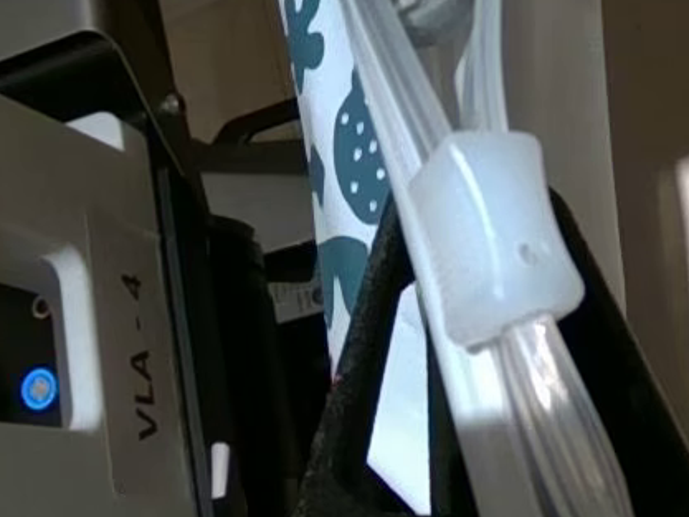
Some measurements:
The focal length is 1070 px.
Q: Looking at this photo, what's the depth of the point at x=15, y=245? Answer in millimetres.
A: about 351 mm
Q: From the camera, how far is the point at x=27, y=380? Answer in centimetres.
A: about 43.4 cm
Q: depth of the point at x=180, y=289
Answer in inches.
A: about 16.7 in
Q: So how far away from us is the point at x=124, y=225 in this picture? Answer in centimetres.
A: about 40.4 cm
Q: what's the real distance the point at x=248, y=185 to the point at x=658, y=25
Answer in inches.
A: about 26.2 in
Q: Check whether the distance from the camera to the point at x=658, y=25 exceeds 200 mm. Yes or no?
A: yes
